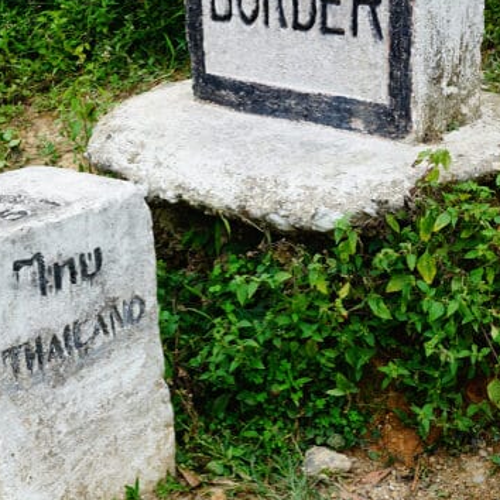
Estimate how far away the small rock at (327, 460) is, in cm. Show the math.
Endpoints: (302, 461), (353, 461)
Real size: about 13.0 cm
Size in the image = 353 - 302 = 51 px
Focal length: about 1160 px
Distance = focal length * real size / size in the image = 1160 * 13.0 / 51 = 295.7 cm
